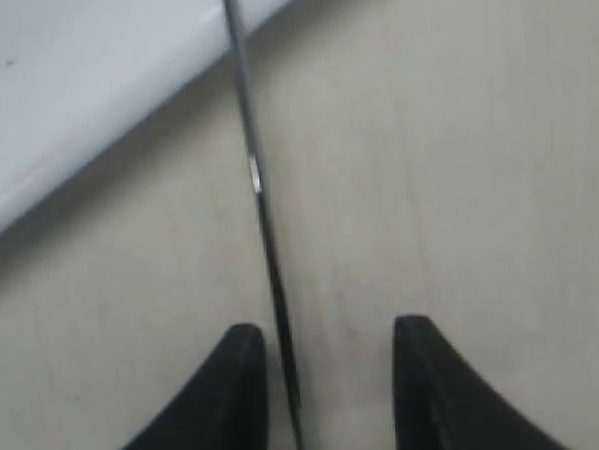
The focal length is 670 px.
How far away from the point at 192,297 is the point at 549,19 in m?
0.083

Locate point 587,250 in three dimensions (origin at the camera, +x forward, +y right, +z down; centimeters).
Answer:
(13.2, 5.7, 0.5)

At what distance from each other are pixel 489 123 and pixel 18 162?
0.275ft

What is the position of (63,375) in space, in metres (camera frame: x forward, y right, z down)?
(0.131, -0.045, 0.028)

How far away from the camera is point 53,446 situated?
5.32 inches

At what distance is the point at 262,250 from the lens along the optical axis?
12.7cm

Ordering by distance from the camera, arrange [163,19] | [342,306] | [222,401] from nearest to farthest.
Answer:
[222,401]
[163,19]
[342,306]

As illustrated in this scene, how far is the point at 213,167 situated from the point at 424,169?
3.9 cm

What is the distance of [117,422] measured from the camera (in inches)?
5.30

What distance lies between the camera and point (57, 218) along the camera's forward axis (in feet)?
0.401

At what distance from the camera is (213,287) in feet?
0.421

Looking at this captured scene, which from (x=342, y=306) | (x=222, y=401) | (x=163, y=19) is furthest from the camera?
(x=342, y=306)

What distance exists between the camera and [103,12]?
111 mm

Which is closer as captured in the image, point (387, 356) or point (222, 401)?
point (222, 401)

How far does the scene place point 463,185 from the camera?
0.414 feet

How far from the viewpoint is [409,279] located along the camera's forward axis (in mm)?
131

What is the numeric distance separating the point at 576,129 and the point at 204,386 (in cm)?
8.3

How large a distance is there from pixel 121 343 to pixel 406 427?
0.056 meters

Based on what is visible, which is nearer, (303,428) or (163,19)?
(163,19)

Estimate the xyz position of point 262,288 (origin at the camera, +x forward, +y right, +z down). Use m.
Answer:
(0.129, -0.007, 0.012)

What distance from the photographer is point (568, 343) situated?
138 mm

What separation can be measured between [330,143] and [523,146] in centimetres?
3.7
